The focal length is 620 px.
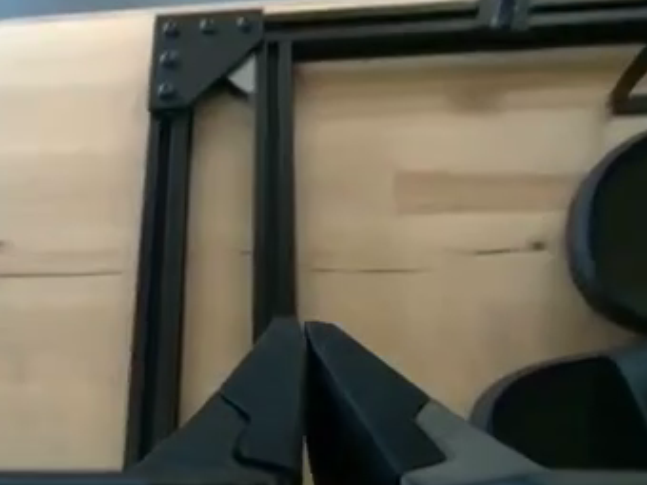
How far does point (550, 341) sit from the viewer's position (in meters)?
0.301

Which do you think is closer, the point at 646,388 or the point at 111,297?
the point at 646,388

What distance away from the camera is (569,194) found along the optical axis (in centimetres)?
32.7

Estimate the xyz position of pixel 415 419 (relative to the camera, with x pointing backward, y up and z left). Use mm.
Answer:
(-70, -20, -10)

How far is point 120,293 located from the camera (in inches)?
12.17

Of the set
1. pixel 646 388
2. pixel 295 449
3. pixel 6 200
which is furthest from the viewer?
pixel 6 200

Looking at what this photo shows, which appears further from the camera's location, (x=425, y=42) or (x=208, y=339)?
(x=425, y=42)

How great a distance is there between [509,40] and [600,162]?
0.090 m

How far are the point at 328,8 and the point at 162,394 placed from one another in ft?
0.749

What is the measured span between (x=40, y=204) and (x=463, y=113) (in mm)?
237

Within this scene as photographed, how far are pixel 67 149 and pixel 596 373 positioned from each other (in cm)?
28.8

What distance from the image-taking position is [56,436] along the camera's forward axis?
0.285m

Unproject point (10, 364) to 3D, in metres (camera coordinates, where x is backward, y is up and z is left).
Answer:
(-0.298, -0.062, 0.160)

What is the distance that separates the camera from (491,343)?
0.987 feet

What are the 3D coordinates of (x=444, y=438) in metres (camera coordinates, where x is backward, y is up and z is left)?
(-0.066, -0.020, -0.012)

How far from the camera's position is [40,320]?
0.306 metres

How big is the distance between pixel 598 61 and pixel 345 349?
0.318m

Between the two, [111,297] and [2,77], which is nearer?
[111,297]

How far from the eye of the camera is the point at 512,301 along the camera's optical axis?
12.11 inches

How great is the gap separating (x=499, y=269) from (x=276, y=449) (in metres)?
0.268

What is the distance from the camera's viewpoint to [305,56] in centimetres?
35.1

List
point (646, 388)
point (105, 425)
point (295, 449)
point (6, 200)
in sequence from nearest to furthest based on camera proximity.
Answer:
point (295, 449) → point (646, 388) → point (105, 425) → point (6, 200)

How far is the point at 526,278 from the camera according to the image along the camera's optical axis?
312mm
